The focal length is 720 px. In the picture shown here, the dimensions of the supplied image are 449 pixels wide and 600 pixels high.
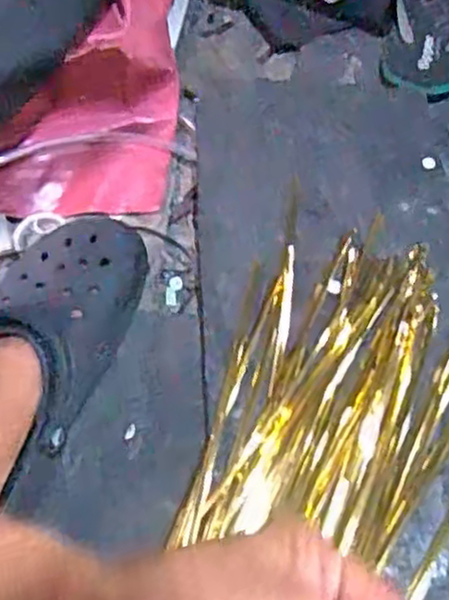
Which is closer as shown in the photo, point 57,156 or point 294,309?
point 294,309

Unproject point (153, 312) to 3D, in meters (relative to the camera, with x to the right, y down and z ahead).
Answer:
(-0.057, 0.009, 0.590)

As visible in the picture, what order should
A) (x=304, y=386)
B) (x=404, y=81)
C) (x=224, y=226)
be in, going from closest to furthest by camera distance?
(x=304, y=386), (x=224, y=226), (x=404, y=81)

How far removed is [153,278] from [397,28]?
15.06 inches

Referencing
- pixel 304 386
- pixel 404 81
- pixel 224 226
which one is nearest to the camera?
pixel 304 386

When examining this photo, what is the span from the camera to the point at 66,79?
2.190 ft

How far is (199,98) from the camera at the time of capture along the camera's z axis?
0.713 meters

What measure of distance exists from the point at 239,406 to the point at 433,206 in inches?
9.65

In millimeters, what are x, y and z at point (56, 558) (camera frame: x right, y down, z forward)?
(-52, 79, 240)

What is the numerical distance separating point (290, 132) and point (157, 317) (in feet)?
0.737

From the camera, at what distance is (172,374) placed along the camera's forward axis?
0.559 meters

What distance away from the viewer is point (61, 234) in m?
0.570

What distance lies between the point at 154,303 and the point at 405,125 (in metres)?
0.291

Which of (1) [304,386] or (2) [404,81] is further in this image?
(2) [404,81]

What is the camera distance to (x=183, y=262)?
620 mm

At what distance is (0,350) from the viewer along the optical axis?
1.611 feet

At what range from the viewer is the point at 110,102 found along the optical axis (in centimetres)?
68.6

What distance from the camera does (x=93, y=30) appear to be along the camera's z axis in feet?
2.144

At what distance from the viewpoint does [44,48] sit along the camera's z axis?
0.649 metres

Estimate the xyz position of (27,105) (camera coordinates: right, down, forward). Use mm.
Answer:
(-187, -184, 667)

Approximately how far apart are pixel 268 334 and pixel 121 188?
0.194 metres

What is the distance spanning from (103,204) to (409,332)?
0.281 m

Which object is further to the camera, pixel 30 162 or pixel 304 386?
pixel 30 162
